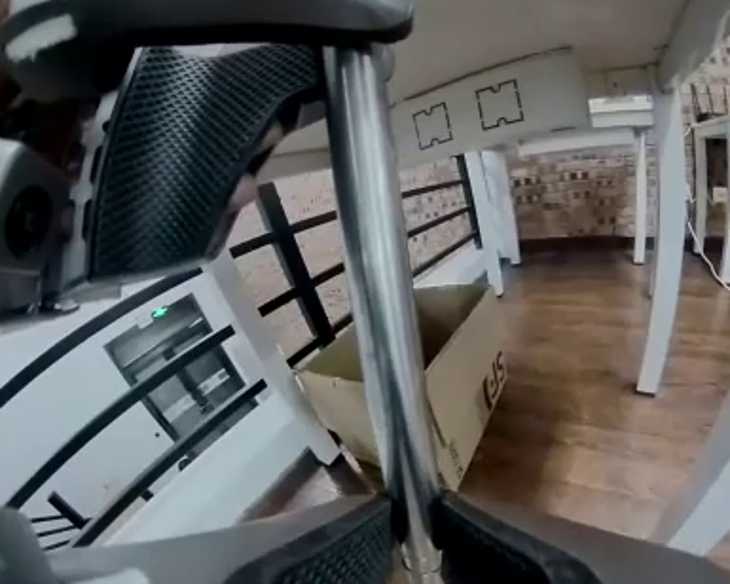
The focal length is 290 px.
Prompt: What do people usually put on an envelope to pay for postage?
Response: A stamp

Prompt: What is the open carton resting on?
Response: The wooden floor

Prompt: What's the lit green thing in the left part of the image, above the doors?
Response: An exit sign

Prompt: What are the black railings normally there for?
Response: They keep people from falling over the edge.

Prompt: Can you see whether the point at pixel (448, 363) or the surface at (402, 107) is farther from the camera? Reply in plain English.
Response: It's the surface at (402, 107).

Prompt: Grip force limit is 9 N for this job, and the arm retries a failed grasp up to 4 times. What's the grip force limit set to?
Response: The grip force limit is 9 N.

